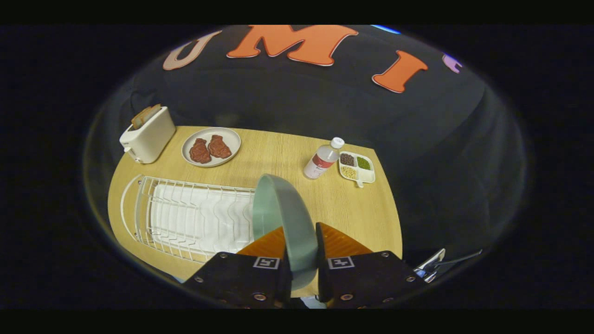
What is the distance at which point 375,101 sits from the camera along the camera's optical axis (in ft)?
1.517

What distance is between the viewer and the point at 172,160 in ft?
1.183

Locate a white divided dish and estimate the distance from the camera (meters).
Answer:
(356, 168), 0.541 meters

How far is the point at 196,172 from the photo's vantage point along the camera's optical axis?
370 mm

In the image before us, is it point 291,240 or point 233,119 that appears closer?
point 291,240

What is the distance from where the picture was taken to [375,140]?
0.643m

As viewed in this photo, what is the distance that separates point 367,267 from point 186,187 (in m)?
0.444

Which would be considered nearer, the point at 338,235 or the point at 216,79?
the point at 338,235

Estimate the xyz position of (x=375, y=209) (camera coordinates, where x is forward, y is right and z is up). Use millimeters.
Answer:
(485, 265, -149)

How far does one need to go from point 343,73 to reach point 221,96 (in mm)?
410

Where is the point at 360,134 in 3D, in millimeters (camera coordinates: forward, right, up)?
(610, 259, 195)

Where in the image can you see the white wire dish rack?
[185,218]

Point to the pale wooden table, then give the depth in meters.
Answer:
(352, 208), 0.465 meters

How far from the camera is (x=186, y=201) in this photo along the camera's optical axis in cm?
31.3

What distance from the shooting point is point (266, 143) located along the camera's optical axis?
499 millimetres

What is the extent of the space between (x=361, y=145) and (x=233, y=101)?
0.583 metres

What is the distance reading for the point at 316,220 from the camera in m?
0.413

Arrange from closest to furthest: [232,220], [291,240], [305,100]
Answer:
1. [291,240]
2. [232,220]
3. [305,100]

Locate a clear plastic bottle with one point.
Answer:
(322, 158)

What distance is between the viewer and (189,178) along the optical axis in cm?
35.3

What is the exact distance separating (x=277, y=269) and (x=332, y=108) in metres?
0.558
